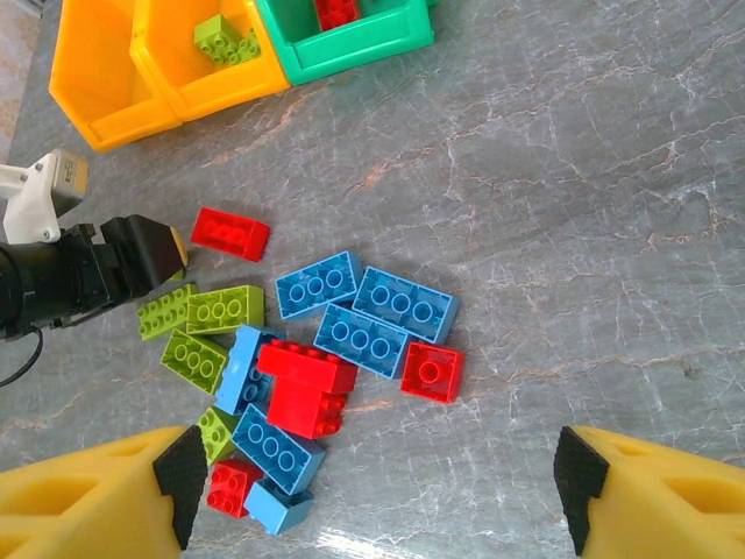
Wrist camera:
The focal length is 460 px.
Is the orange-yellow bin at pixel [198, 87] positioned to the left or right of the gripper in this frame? left
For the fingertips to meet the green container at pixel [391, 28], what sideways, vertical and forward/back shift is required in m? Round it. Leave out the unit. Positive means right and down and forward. 0.01, -0.09, 0.30
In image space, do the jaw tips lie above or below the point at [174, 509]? above
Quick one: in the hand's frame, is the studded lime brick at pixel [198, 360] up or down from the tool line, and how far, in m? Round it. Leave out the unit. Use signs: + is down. 0.15
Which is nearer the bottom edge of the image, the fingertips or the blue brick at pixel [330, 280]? the fingertips
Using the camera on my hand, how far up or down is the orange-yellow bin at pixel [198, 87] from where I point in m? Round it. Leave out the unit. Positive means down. -0.05
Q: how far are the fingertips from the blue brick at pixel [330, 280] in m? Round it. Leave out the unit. 0.24
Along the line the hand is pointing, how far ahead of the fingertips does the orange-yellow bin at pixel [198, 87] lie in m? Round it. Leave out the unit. 0.35
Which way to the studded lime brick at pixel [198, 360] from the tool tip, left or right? left
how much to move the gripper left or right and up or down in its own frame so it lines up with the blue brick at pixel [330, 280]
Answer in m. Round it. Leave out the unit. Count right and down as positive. -0.03, 0.07
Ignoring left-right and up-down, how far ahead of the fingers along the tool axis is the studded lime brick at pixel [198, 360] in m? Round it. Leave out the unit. 0.24
